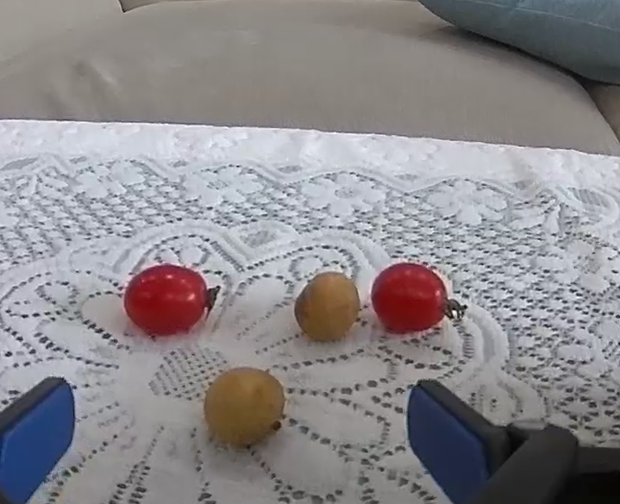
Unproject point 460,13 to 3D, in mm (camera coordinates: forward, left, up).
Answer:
(686, -176, 268)

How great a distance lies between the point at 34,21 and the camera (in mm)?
883

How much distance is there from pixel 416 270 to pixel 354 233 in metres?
0.084

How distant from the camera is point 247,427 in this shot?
202mm

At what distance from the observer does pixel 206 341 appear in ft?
0.862

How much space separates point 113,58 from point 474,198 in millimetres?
455

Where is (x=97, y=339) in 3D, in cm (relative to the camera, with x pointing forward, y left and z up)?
(26.1, 8.9, -3.7)

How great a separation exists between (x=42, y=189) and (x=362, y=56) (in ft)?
1.220

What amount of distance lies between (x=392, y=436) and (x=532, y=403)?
57 millimetres

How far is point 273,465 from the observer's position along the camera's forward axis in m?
0.206

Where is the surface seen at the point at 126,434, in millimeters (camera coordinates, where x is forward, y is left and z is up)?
(215, 64, -65)

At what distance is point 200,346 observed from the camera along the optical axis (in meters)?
0.259

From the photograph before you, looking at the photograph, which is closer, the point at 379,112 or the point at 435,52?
the point at 379,112

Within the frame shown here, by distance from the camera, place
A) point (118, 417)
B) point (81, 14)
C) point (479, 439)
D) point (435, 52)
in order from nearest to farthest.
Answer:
point (479, 439) < point (118, 417) < point (435, 52) < point (81, 14)

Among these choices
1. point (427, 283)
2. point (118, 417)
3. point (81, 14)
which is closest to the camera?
point (118, 417)

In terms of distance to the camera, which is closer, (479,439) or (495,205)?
(479,439)

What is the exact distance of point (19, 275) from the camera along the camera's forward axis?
303 millimetres

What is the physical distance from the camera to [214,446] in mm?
212

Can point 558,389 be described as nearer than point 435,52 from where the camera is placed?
Yes

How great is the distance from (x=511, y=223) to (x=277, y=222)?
133 mm

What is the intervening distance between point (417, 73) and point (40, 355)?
46.8 cm

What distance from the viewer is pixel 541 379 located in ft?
0.795

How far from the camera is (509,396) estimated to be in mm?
234
